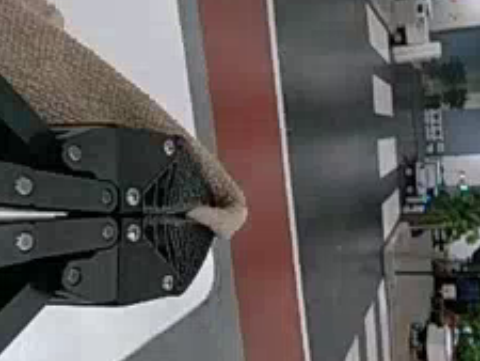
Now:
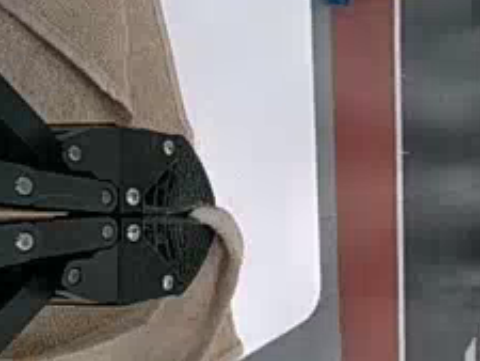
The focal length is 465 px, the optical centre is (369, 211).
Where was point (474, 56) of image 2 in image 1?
[350, 27]
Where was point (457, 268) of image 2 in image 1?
[350, 236]
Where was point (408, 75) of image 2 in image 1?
[285, 48]
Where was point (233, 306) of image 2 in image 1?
hidden
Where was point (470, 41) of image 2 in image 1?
[345, 12]
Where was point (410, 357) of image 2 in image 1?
[312, 329]
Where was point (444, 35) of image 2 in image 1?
[319, 6]
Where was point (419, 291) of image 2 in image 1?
[315, 264]
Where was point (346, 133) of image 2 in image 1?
[225, 110]
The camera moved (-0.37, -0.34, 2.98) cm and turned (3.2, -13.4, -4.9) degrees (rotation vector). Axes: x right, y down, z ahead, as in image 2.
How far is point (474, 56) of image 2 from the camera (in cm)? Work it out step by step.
Match in image 1: (350, 27)
Lens distortion: small
Without the rotation = (350, 27) rotated by (-3.2, 13.4, 4.9) degrees = (474, 57)
Parallax in y = 57 - 56 = 1 px, too small to triangulate
Depth by eye: about 528.7 cm
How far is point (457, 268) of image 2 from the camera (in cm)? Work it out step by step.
Match in image 1: (350, 236)
Lens distortion: small
Without the rotation = (350, 236) rotated by (-3.2, 13.4, 4.9) degrees = (457, 266)
Parallax in y = 266 - 268 = -2 px, too small to triangulate
Depth by eye: about 474.0 cm
